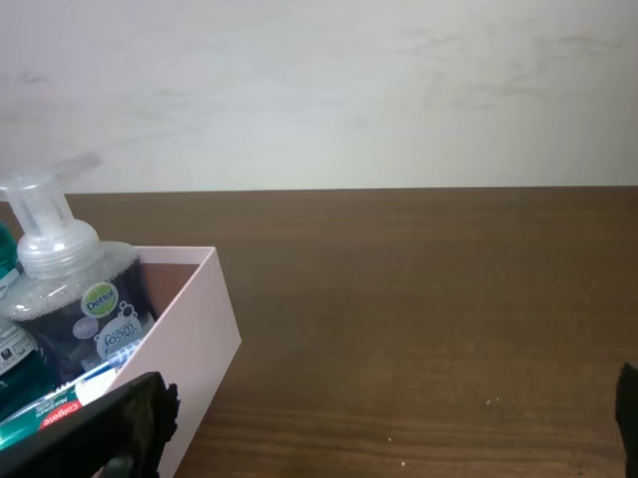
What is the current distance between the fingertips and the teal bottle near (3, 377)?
It's 318 mm.
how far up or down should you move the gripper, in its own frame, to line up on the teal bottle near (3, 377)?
Move the gripper 132 mm down.
